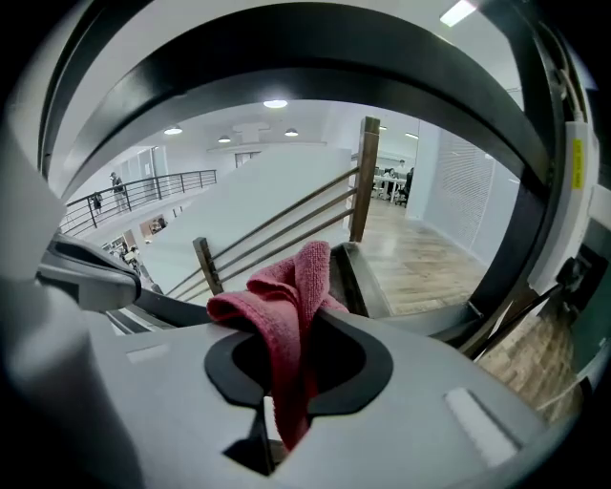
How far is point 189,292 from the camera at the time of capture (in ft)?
7.032

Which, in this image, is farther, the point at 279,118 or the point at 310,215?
the point at 279,118

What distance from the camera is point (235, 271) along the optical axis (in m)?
1.815

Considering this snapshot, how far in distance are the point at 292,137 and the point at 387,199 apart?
14.301 feet

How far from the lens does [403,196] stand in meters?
3.632

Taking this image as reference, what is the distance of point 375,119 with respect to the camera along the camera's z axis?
92.2 centimetres

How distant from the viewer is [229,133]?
4682mm

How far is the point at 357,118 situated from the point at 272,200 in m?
1.812

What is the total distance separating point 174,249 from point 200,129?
5.556 m

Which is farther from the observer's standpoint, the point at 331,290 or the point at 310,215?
the point at 310,215

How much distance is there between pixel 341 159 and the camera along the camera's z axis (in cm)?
120.4

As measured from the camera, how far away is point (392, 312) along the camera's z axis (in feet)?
2.302

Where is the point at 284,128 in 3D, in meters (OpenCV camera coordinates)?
(-0.822, -4.295, 4.729)

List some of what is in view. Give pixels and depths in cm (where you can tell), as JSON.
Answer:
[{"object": "red cloth", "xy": [286, 297], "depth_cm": 9.0}, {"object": "handrail", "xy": [286, 57]}]

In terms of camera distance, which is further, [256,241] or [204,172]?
[204,172]

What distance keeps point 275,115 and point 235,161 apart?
123.71 inches

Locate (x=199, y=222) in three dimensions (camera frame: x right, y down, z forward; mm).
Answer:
(-1331, -212, 1552)

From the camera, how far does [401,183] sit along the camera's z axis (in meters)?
3.543
